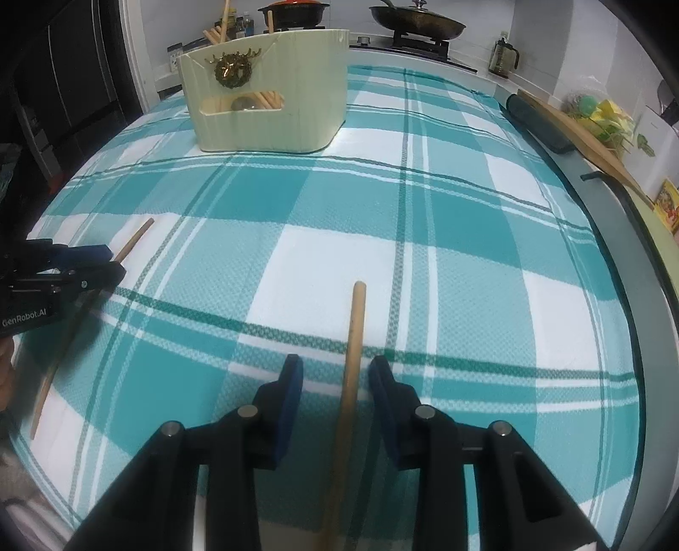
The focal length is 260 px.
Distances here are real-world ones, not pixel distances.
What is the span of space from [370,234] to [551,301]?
14.7cm

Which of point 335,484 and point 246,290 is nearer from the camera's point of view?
point 335,484

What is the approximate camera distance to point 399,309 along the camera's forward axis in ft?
0.464

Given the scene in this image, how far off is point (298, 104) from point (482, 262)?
0.642ft

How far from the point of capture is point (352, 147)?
23.1cm

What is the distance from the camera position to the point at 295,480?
0.096 meters

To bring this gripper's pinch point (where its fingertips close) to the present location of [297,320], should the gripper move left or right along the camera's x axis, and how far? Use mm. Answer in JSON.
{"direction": "left", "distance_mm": 21}

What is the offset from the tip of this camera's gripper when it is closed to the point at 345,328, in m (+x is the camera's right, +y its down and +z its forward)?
(0.004, -0.018, 0.006)

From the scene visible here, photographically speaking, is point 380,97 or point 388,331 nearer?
point 388,331

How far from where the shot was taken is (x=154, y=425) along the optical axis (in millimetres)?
102

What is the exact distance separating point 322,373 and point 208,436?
0.226 ft

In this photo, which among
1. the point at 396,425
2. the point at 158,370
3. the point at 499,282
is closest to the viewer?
the point at 396,425

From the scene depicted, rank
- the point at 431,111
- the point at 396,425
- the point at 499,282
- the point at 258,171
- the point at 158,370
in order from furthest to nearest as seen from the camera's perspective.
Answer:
the point at 431,111 → the point at 258,171 → the point at 499,282 → the point at 158,370 → the point at 396,425

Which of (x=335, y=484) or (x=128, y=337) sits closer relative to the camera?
(x=335, y=484)

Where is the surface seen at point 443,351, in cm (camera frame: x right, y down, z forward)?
(5.8, 3.1, 12.9)

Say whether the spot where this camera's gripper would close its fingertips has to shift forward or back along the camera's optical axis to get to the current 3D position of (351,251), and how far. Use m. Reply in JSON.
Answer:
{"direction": "forward", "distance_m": 0.033}

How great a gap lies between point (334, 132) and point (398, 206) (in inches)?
5.02

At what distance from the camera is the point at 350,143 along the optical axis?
0.236 m

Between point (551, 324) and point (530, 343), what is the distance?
30mm

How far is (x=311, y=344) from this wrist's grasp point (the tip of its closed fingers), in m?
0.017

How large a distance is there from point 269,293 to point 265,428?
0.291 ft

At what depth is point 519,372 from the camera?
120 mm

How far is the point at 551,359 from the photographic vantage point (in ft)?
0.399

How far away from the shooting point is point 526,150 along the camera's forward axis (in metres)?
0.284

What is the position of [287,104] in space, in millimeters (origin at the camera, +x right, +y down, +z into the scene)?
(-41, -164, 181)

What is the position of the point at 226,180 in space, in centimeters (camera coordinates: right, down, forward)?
(-9.7, -10.0, 20.3)

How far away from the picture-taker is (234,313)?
0.455 ft
